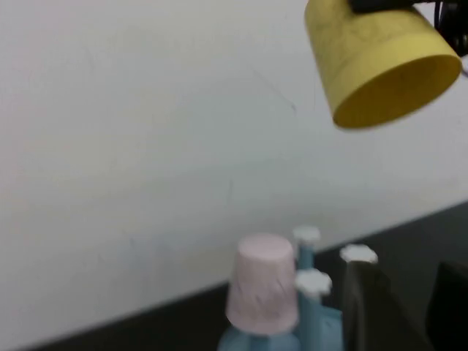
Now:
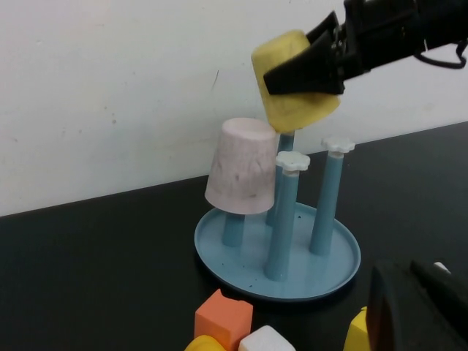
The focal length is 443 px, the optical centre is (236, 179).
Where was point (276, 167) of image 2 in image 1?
[297, 284]
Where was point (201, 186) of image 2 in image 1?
[225, 293]
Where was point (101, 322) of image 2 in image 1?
out of view
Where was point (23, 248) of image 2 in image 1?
out of view
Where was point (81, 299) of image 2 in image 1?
out of view
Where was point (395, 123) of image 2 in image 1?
[418, 203]
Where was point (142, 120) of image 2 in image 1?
[162, 235]
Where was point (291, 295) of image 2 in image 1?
out of view
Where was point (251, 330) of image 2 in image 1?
out of view
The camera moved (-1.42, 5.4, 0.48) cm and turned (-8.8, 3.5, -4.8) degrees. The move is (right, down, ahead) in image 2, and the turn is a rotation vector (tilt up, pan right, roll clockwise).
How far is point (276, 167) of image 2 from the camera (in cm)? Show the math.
In image 1: (297, 284)
Lens distortion: small
Corrected for the turn = (297, 284) rotated by (8.8, -3.5, 4.8) degrees = (263, 217)
Shift in y = 217 - 167 = 50 px
Pixels from centre = 217 - 179 = 38 px
Depth = (focal length * move down - pixels from centre * move ahead) / shift = (443 * 5.4 - 38 * 0.48) / 50 = (2392.2 - 18.24) / 50 = 2373.96 / 50 = 47.5 cm
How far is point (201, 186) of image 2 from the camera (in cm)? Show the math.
In image 1: (225, 293)
Lens distortion: small
Corrected for the turn = (225, 293) rotated by (8.8, -3.5, 4.8) degrees = (192, 221)
Shift in y = 221 - 186 = 35 px
Pixels from centre = 221 - 179 = 42 px
Depth = (focal length * move down - pixels from centre * move ahead) / shift = (443 * 5.4 - 42 * 0.48) / 35 = (2392.2 - 20.16) / 35 = 2372.04 / 35 = 67.8 cm
